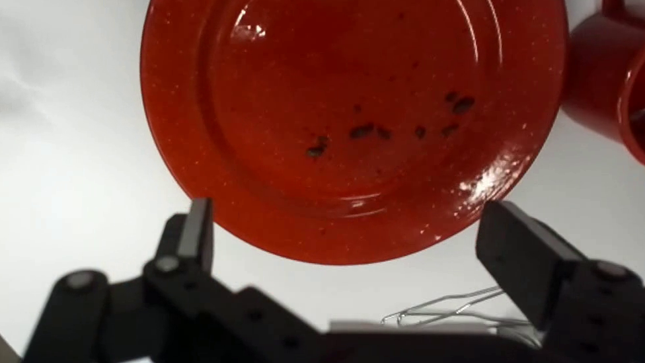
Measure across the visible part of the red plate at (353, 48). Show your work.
True size: about 26.0 cm
Opposite edges: (143, 93), (560, 93)
Size in the image = 560 - 143 = 417 px
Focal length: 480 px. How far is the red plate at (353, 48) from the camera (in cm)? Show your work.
Depth = focal length * true size / size in the image = 480 * 26.0 / 417 = 29.9 cm
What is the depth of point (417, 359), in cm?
8.8
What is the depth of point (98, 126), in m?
0.36
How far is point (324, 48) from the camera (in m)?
0.32
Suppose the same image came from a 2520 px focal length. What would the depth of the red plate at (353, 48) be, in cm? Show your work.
Depth = focal length * true size / size in the image = 2520 * 26.0 / 417 = 157.1 cm
